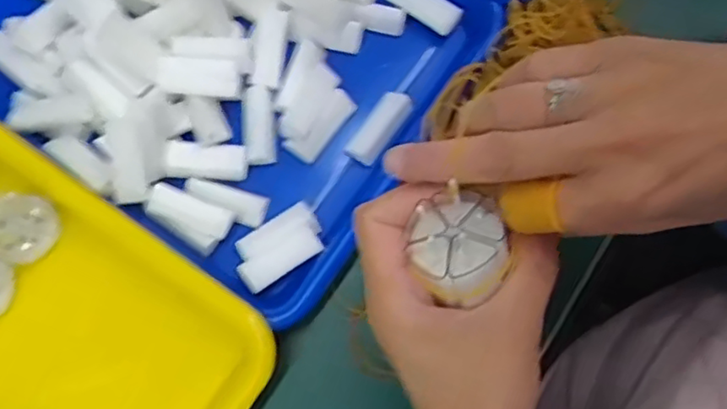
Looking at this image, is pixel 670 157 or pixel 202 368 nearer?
pixel 670 157

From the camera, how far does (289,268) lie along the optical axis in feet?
1.159

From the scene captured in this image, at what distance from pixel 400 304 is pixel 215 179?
16.3 cm

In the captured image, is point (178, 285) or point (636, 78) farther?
point (178, 285)

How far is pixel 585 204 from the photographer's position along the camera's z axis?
0.227 metres

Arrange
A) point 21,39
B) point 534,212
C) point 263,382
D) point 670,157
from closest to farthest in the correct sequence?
1. point 670,157
2. point 534,212
3. point 263,382
4. point 21,39

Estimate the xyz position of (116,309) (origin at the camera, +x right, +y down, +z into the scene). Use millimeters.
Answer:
(-136, 58, 346)

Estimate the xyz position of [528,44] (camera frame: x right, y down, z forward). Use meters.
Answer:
(0.096, -0.094, 0.367)

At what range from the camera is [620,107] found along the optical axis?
0.221 metres

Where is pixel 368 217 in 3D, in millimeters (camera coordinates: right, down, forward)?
(2, 6, 265)

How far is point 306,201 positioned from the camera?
377 millimetres

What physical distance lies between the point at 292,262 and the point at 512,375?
0.149 m

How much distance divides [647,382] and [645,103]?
0.708ft

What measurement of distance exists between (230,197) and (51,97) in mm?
128

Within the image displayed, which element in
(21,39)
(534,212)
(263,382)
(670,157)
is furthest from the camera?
(21,39)

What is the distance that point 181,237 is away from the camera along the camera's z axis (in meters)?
0.359

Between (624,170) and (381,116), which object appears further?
(381,116)

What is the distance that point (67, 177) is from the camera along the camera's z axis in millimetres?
351

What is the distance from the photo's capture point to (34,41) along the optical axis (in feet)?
1.257

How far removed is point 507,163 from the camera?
0.233 m

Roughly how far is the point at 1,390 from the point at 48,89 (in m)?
0.177

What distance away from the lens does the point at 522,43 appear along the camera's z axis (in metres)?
0.367

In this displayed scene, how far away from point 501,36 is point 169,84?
0.196 metres
